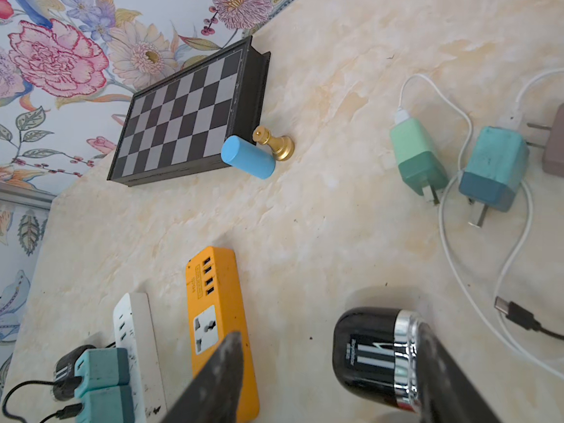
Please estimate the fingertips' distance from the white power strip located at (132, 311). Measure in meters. 0.427 meters.
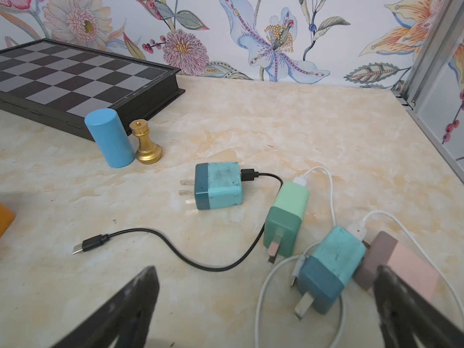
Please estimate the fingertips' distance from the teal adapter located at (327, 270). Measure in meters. 0.065 meters.
